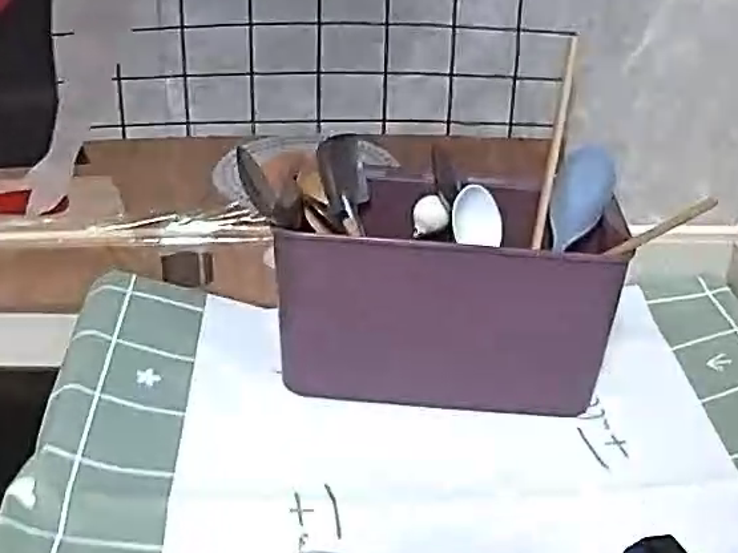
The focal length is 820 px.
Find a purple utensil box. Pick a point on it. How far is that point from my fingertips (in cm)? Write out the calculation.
Where the fingertips would meet: pixel (262, 508), depth ≈ 13.1 cm
Purple utensil box: pixel (390, 317), depth ≈ 42.7 cm
Ahead = object depth - fingertip depth = 42.7 - 13.1 = 29.6 cm
Right of the fingertips ≈ 6.6 cm
Down from the fingertips ≈ -2.3 cm
Total distance = √(ahead² + right² + down²) = √(29.6² + 6.6² + (-2.3)²) = 30.4 cm
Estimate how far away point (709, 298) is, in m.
0.50
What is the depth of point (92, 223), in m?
0.53
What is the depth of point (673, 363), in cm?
46.2
